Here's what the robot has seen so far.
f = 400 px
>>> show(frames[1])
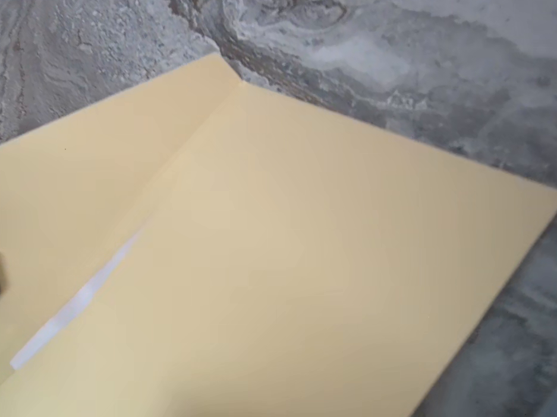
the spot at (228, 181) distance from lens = 15.2 cm.
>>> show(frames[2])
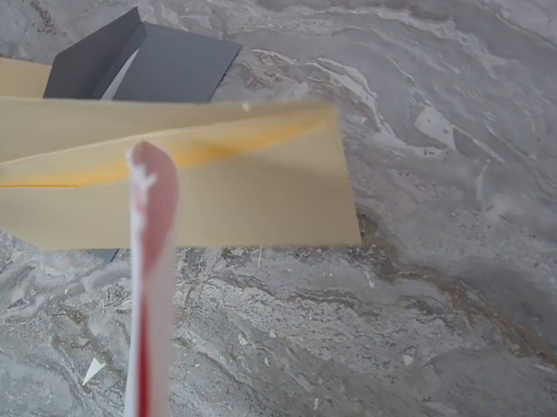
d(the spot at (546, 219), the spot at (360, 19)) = 20.5 cm.
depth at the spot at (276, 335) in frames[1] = 12.6 cm.
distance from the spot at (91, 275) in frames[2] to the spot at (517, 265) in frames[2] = 27.8 cm.
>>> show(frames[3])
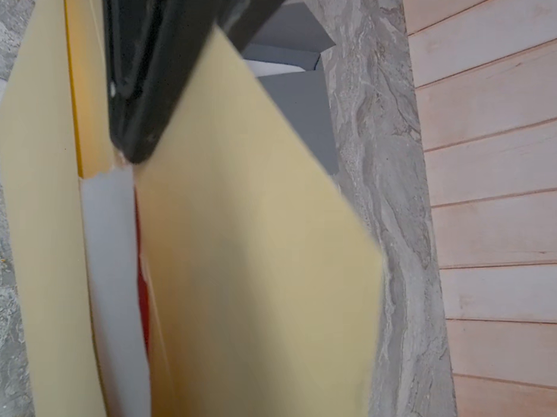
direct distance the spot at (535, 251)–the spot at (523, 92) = 16.7 cm.
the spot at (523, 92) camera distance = 56.9 cm.
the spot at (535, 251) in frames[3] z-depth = 56.7 cm.
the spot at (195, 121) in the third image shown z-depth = 8.3 cm.
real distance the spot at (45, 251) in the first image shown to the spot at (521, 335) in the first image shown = 14.5 cm.
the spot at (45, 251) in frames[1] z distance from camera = 13.3 cm.
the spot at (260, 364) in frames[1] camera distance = 12.3 cm.
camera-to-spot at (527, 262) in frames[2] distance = 30.1 cm.
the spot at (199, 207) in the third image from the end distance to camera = 14.8 cm.
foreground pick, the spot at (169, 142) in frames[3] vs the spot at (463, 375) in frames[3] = The spot at (169, 142) in frames[3].
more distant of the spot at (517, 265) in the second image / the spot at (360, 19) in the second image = The spot at (360, 19) in the second image.
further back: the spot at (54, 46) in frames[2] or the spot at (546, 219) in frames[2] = The spot at (54, 46) in frames[2].
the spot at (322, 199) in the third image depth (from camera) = 7.1 cm.
